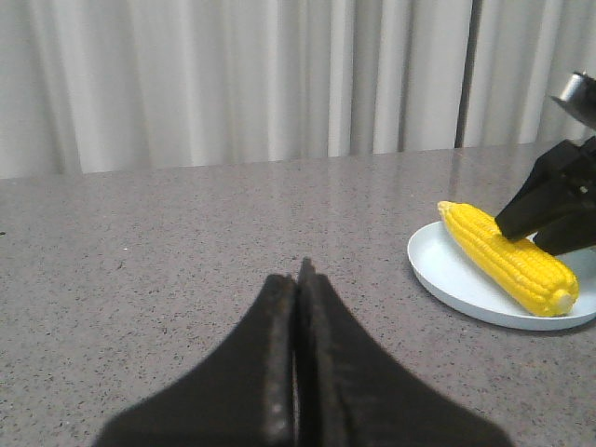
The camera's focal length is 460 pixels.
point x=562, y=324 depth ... 14.5 inches
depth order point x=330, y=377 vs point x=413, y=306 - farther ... Point x=413, y=306
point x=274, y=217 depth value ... 23.3 inches
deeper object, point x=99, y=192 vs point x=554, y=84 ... Point x=554, y=84
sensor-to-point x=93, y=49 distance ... 27.2 inches
